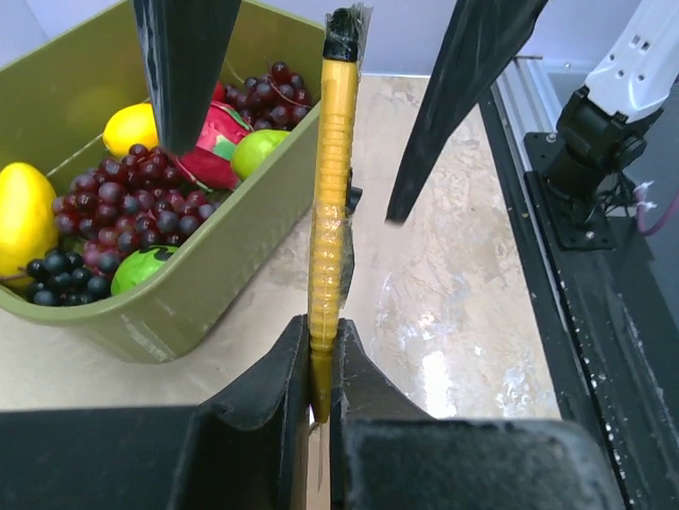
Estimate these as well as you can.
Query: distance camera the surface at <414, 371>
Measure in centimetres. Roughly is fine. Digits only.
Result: 42
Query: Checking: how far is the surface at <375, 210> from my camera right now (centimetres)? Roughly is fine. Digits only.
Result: 52
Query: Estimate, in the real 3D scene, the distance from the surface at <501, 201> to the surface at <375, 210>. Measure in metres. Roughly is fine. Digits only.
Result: 0.17
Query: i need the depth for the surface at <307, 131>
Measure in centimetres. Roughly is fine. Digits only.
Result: 36
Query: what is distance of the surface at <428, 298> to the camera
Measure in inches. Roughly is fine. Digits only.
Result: 18
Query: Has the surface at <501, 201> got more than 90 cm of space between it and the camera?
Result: no
